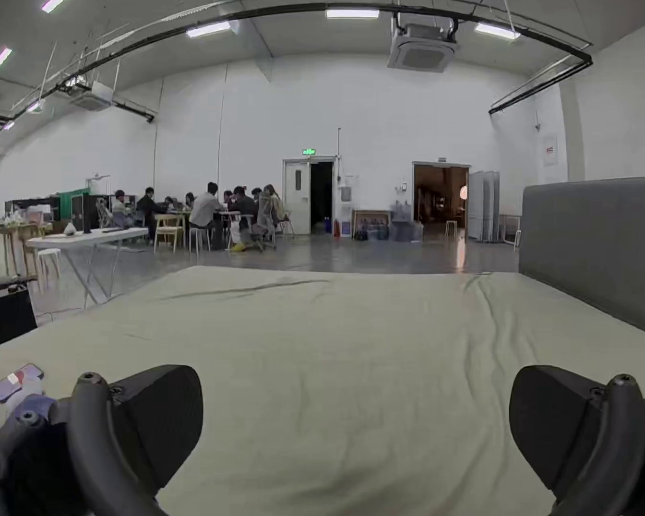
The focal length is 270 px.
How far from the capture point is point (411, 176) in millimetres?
6846

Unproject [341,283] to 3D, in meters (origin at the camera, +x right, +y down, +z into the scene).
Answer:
(0.089, 0.121, 1.262)

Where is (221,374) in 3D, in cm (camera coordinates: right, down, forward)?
(-23.0, 26.3, 56.0)

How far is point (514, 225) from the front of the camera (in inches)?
240.21

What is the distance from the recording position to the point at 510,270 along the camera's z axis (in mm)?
3438

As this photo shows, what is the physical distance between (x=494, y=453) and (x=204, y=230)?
5443mm

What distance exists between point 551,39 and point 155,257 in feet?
24.969

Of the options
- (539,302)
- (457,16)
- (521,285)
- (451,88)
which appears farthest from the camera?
(451,88)

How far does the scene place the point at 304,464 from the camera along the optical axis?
33.5 centimetres

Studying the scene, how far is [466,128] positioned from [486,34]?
9.153 feet

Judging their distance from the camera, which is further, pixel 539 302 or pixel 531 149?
pixel 531 149

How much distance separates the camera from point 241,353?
0.652m

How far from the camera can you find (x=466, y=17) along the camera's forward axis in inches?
95.92

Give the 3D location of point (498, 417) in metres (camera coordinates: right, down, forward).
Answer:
(0.304, 0.298, 0.371)

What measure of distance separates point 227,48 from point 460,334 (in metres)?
8.479

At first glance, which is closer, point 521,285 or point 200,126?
point 521,285

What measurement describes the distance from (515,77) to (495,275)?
878.9 cm

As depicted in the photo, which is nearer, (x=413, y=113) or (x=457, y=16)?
(x=457, y=16)

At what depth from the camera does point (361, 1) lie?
12.605 ft

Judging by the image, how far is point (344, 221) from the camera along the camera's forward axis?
7.061 metres

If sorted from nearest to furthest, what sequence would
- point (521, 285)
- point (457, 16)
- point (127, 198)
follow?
1. point (521, 285)
2. point (457, 16)
3. point (127, 198)

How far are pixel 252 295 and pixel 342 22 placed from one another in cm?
685.8

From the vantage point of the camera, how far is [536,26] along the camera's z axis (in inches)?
122.54
